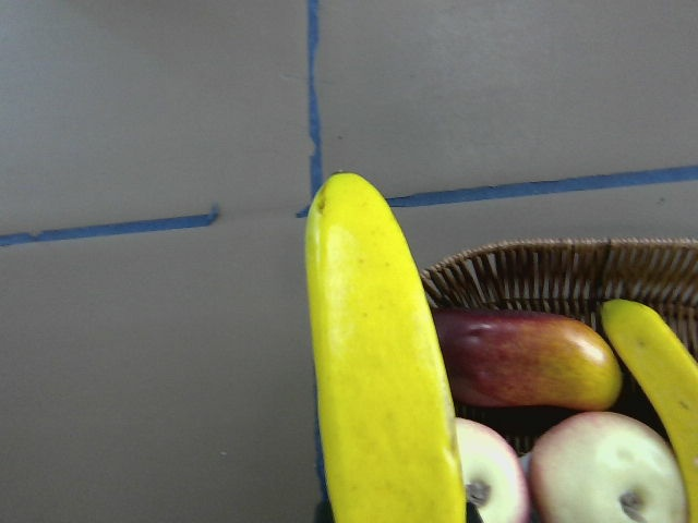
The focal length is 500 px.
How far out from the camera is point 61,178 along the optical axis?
50.5cm

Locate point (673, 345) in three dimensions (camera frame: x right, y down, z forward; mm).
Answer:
(168, 45, 262)

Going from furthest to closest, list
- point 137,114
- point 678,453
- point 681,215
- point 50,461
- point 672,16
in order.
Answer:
point 137,114 → point 50,461 → point 672,16 → point 681,215 → point 678,453

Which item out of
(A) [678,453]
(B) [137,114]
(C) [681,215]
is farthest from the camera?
(B) [137,114]

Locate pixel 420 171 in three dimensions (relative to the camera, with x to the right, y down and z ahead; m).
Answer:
(0.056, -0.071, 0.404)

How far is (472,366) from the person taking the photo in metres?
0.280

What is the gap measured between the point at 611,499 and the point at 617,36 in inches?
13.03

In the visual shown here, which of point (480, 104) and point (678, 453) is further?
point (480, 104)

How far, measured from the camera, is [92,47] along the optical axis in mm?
531

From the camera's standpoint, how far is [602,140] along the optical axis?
0.371 m

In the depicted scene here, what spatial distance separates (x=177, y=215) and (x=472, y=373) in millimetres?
305

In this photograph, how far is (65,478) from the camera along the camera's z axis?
1.423 feet

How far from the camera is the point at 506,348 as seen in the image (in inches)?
10.87

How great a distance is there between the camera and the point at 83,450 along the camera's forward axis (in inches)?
17.17

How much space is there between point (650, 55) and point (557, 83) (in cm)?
6.7

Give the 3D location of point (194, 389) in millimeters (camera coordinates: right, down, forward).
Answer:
(-130, 108, 420)

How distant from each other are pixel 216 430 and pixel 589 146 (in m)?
0.364

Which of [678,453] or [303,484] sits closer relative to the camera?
[678,453]

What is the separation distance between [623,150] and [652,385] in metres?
0.186

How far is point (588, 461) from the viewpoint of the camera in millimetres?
238

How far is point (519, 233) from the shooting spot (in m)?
0.374

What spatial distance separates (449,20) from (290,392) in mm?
335

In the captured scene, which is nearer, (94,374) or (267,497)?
(267,497)
